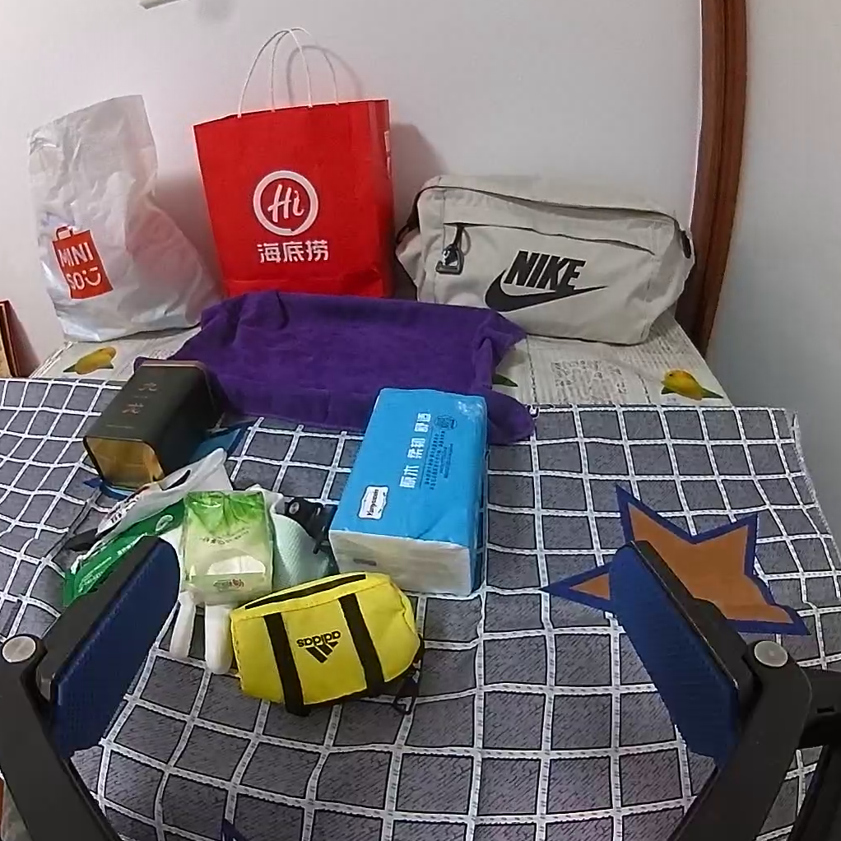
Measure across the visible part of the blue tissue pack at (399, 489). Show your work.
Real size ≈ 9.1 cm
Opposite edges: (344, 487), (483, 494)
Size in pixels = √((483 - 344)² + (494 - 487)²) = 139 px
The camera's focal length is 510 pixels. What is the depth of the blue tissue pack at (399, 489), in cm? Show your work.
Distance = focal length × real size / size in pixels = 510 × 9.1 / 139 = 33.4 cm
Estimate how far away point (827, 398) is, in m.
0.424
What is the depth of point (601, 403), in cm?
49.0
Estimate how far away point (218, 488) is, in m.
0.370
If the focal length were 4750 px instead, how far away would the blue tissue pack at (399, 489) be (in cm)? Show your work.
Distance = focal length × real size / size in pixels = 4750 × 9.1 / 139 = 311.0 cm
